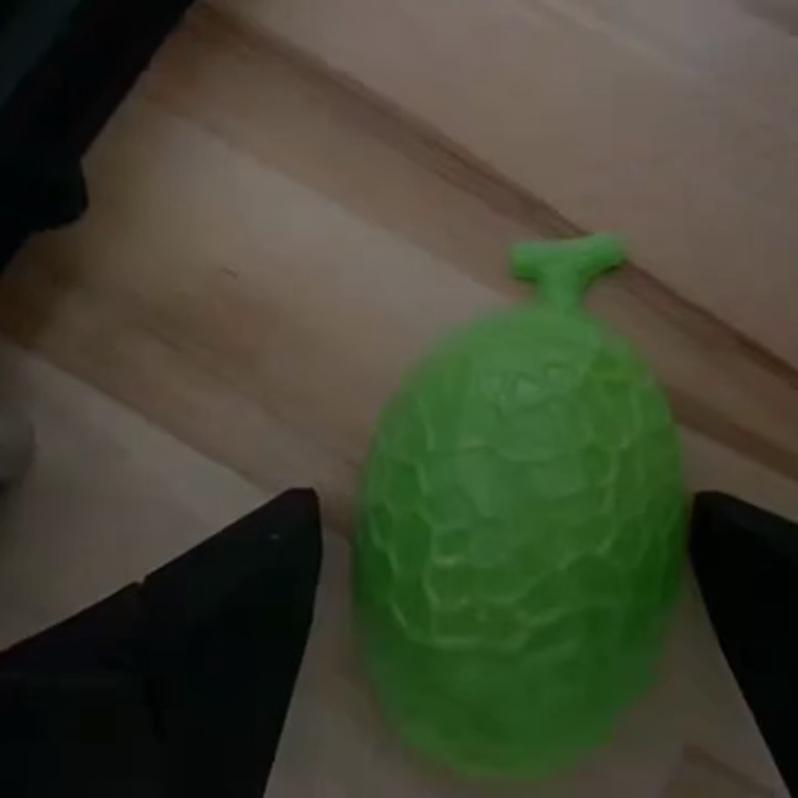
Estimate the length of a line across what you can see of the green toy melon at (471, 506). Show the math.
Physical size ~ 4.6 cm
Opposite edges: (355, 506), (686, 506)
Size in pixels = 686 - 355 = 331 px
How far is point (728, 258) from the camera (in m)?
0.111
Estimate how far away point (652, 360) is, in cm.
11.0
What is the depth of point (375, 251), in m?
0.113
